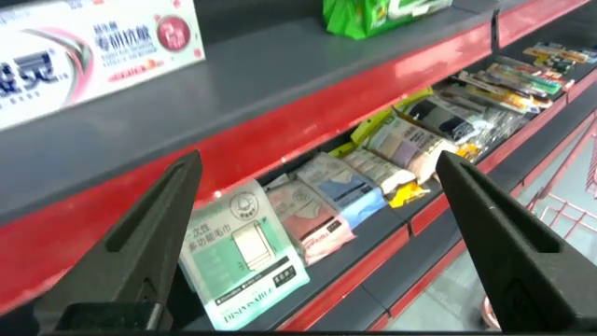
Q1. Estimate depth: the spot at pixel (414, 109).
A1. 80.7 centimeters

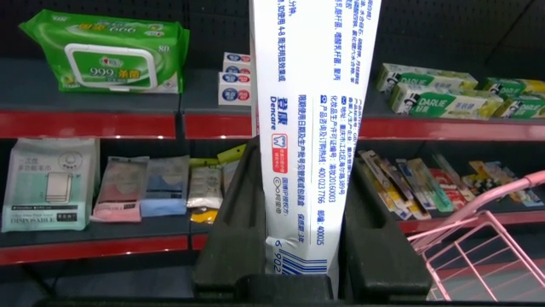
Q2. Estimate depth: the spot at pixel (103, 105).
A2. 45.3 centimeters

